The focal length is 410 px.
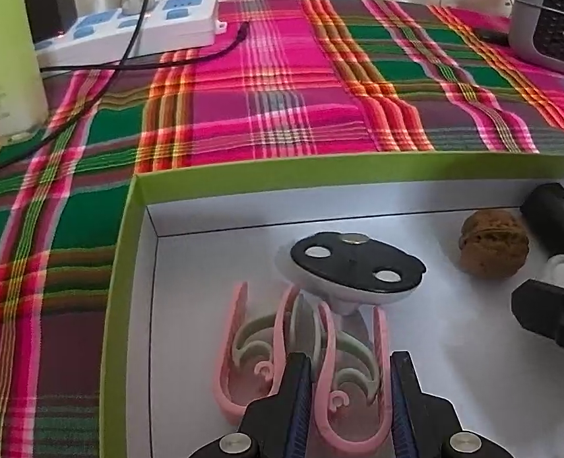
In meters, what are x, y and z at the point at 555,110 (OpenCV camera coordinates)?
(0.203, -0.096, 0.250)

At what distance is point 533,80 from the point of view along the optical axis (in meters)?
0.284

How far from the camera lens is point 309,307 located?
125mm

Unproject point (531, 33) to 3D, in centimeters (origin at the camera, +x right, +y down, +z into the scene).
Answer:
(21.1, -18.0, 28.1)

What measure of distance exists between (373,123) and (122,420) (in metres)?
0.190

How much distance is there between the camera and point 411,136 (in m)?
0.215

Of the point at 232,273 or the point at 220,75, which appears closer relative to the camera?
the point at 232,273

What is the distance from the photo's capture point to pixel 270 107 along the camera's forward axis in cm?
23.0

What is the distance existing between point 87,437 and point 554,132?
30.1 cm

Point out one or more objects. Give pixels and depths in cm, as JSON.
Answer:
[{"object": "black-topped holder", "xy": [357, 264], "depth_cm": 13.1}, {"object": "green-rimmed tray", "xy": [121, 276], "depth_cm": 11.9}]

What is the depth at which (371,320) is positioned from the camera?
0.123 m

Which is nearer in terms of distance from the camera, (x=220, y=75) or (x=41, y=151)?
(x=41, y=151)

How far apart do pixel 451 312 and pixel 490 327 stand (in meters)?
0.017

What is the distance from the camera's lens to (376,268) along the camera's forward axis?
0.432 ft

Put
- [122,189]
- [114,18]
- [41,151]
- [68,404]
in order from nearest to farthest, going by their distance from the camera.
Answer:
1. [68,404]
2. [122,189]
3. [41,151]
4. [114,18]

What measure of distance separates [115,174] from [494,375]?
0.639 ft

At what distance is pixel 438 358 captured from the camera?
130 mm

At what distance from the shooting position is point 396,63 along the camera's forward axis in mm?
280
